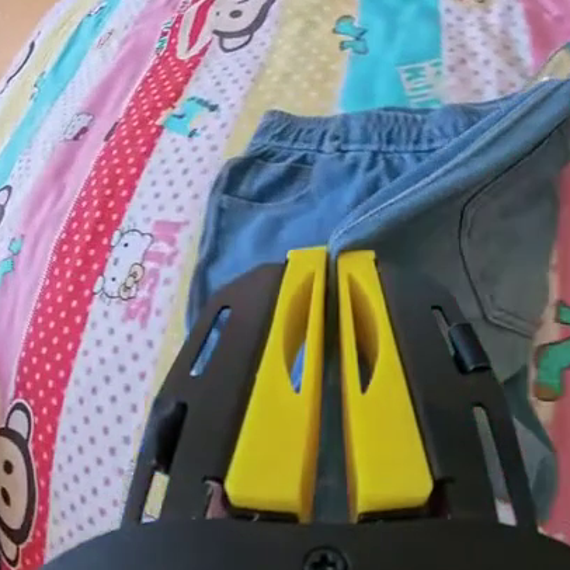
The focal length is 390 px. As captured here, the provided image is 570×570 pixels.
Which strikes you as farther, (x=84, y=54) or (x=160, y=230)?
(x=84, y=54)

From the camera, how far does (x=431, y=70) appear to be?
385 millimetres

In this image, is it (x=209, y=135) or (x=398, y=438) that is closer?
(x=398, y=438)

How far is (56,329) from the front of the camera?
42.9 cm

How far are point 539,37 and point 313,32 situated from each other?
294mm

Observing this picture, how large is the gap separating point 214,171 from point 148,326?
179mm

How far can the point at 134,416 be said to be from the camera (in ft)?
1.180

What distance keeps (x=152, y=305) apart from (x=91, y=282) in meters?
0.100

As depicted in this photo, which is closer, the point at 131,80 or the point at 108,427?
the point at 108,427

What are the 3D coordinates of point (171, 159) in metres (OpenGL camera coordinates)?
(-0.139, 0.150, -0.452)

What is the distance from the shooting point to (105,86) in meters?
0.573

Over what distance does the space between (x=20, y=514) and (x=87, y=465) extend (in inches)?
5.78

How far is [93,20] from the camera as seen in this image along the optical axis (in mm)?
706

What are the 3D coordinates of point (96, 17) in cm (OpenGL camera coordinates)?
(-43.8, 58.6, -70.6)

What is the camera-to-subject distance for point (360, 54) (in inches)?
16.64

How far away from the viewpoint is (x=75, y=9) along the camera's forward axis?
2.538 feet

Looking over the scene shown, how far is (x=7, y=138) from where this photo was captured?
636mm
